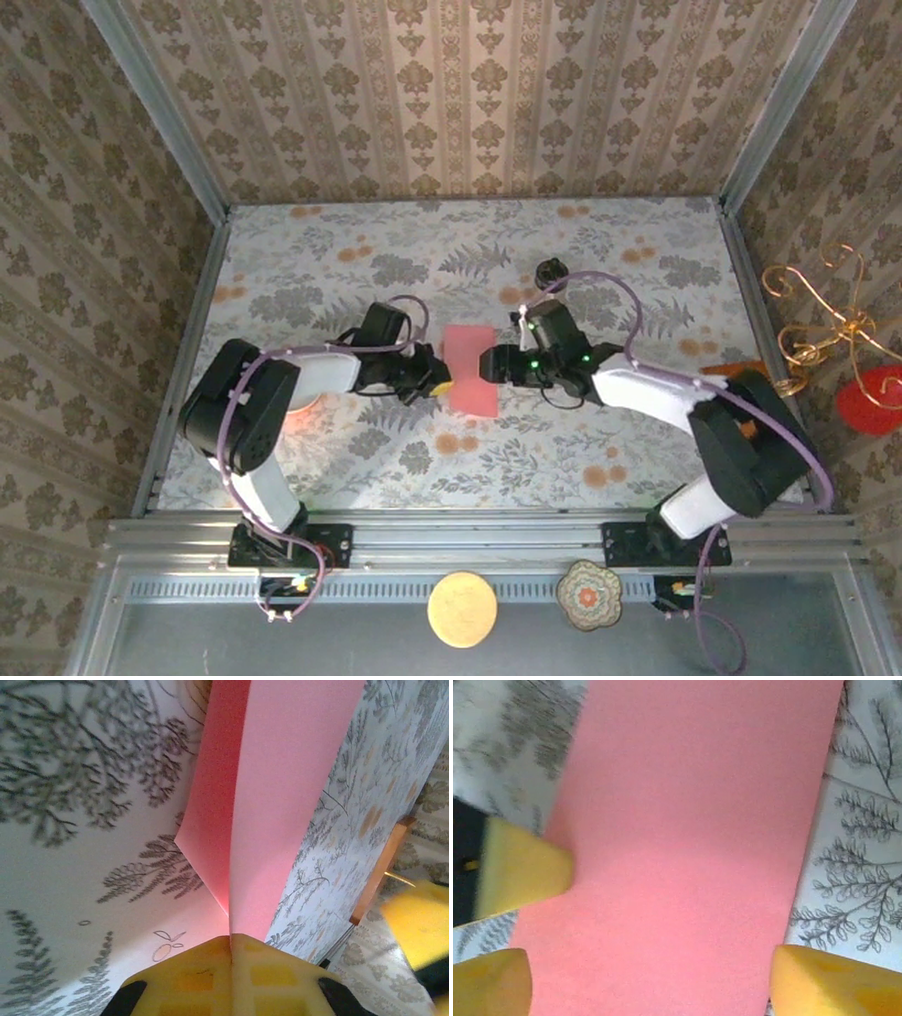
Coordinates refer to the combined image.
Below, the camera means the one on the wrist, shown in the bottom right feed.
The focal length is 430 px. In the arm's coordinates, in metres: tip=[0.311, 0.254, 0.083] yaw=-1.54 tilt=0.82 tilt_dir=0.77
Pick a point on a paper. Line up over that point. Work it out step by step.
Paper: at (709, 783)
Spot straight below the gripper: (764, 926)
Error right in the image ≈ -0.018 m
Error up in the image ≈ 0.052 m
Image right, in the arm's axes = (cos(yaw), sin(yaw)) = (cos(-1.54), sin(-1.54)) = (0.031, -1.000)
Image up, in the arm's axes = (-sin(yaw), cos(yaw)) = (1.000, 0.031)
Move = error right × image right + error up × image up = -0.018 × (0.031, -1.000) + 0.052 × (1.000, 0.031) = (0.051, 0.020) m
New position = tip + move = (0.311, 0.254) + (0.051, 0.020) = (0.362, 0.274) m
Distance to move = √(0.051² + 0.020²) = 0.055 m
Lined up already (within 0.02 m)? 0.055 ≥ 0.02, so no
